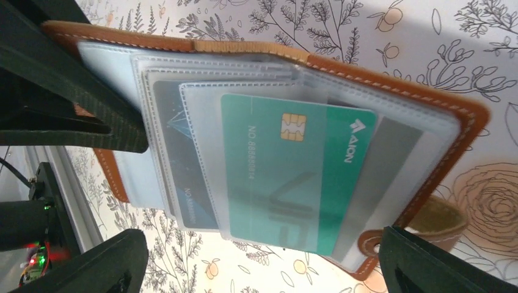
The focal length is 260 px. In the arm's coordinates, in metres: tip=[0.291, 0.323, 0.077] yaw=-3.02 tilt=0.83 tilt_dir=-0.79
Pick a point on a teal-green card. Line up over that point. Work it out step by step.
Teal-green card: at (292, 170)
Spot straight below the gripper: (298, 233)
Error right in the image ≈ 0.008 m (as if seen from straight overhead; perspective puts the point's pixel left of the landing spot)
Error up in the image ≈ 0.026 m
Image right, in the arm's axes = (cos(yaw), sin(yaw)) = (cos(-3.02), sin(-3.02)) = (-0.993, -0.121)
Image up, in the arm's axes = (-sin(yaw), cos(yaw)) = (0.121, -0.993)
Move = error right × image right + error up × image up = 0.008 × (-0.993, -0.121) + 0.026 × (0.121, -0.993) = (-0.005, -0.027) m
Target = tip + move = (0.291, 0.323) + (-0.005, -0.027) = (0.286, 0.296) m
Length of the move = √((-0.005)² + (-0.027)²) = 0.027 m
Already lined up (within 0.02 m)? 0.027 ≥ 0.02, so no
